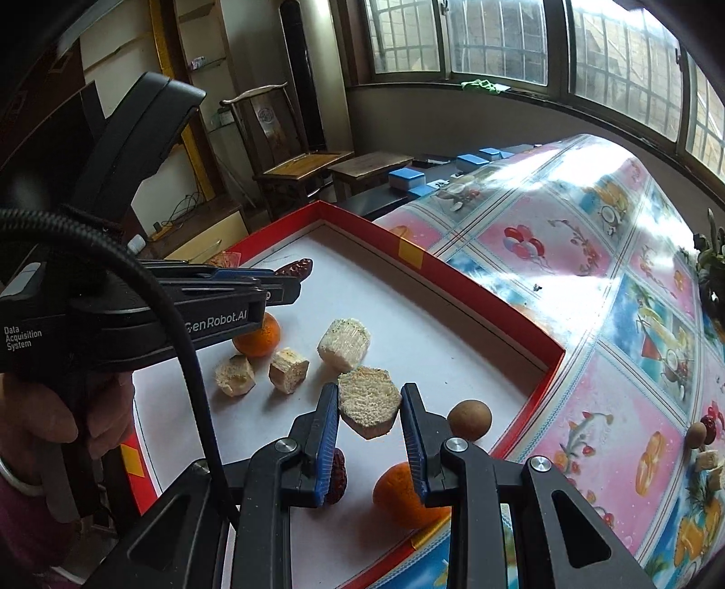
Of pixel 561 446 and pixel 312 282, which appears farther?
pixel 312 282

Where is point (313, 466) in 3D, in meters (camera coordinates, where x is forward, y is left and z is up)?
(0.070, 0.014, -0.041)

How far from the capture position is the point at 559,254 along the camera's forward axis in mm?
228

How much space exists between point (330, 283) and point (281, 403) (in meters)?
0.108

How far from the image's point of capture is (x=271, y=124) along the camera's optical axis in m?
1.232

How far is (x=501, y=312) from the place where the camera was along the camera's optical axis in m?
0.171

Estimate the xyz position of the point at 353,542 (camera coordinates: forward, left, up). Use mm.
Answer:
(113, 6, -115)

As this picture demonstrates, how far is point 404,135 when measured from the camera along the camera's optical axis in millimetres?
1389

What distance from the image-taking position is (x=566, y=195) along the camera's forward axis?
24.5cm

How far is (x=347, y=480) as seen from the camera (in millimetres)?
135

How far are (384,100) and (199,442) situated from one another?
6.078 feet

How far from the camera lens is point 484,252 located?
241 mm

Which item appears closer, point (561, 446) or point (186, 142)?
point (561, 446)

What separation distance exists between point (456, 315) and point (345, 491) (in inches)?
5.50

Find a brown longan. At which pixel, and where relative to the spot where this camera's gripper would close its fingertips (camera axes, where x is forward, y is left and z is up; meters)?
(470, 418), offset (0.003, -0.054, -0.014)

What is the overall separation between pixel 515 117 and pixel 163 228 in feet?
7.230

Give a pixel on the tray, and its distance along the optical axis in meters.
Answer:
(434, 271), 0.203 meters

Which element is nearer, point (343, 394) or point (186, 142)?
point (343, 394)

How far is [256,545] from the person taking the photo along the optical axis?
1.62 inches
